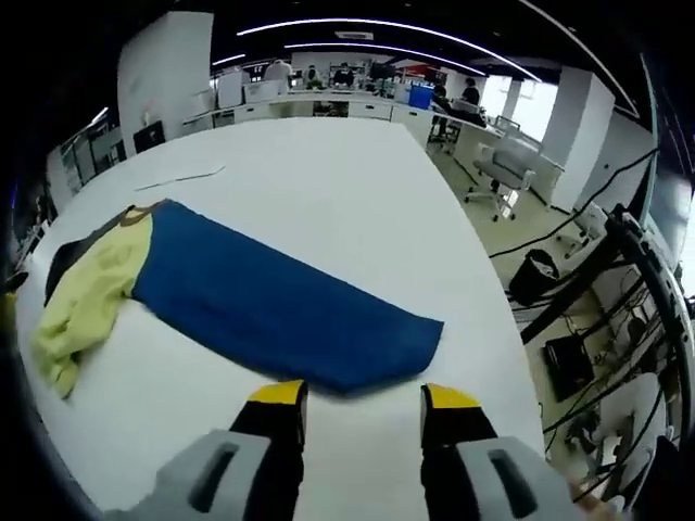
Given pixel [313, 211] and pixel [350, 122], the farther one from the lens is pixel [350, 122].
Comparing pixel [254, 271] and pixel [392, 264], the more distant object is pixel [392, 264].
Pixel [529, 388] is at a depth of 14.5 centimetres.
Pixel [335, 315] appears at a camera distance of 17.1 centimetres.
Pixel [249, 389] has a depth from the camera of 13.4 centimetres.
